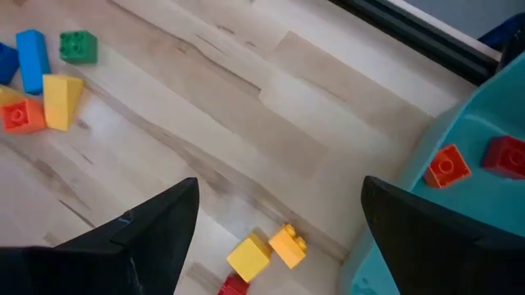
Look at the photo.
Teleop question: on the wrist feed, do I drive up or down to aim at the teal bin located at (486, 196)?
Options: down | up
down
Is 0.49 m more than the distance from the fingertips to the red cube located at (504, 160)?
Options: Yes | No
Yes
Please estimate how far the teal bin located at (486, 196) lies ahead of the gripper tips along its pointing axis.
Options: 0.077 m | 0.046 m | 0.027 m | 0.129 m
0.129 m
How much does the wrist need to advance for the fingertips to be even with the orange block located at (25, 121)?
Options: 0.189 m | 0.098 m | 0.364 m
0.189 m
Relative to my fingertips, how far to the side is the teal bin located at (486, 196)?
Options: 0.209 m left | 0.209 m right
0.209 m right
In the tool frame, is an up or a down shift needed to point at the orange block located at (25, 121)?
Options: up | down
down
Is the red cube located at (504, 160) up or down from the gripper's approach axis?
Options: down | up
down
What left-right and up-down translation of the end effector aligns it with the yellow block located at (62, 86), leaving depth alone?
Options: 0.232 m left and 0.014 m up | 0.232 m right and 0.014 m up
0.232 m left and 0.014 m up
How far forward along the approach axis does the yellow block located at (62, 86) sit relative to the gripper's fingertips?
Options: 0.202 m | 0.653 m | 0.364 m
0.202 m
